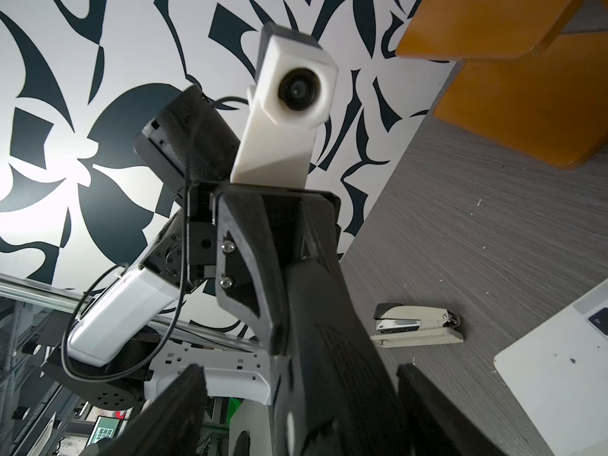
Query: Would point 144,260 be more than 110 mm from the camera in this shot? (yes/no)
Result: Yes
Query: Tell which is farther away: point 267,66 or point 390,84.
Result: Point 390,84
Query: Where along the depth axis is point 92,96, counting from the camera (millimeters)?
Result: ~497 mm
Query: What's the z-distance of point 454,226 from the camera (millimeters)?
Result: ~397 mm
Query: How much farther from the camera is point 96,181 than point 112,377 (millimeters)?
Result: ~225 mm
